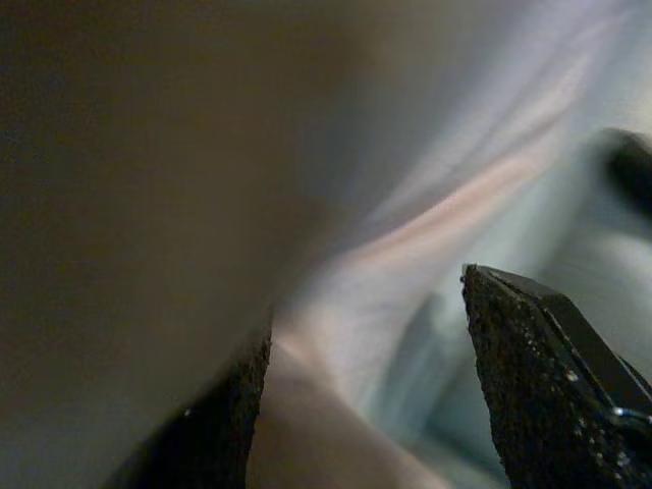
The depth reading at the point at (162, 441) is 59mm.
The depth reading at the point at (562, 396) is 63mm.
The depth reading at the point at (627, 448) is 57mm.
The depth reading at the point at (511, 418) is 80mm.
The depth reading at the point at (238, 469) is 84mm.
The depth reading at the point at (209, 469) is 68mm.
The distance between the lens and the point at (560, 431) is 65mm.
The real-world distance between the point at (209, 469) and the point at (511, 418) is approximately 56mm.
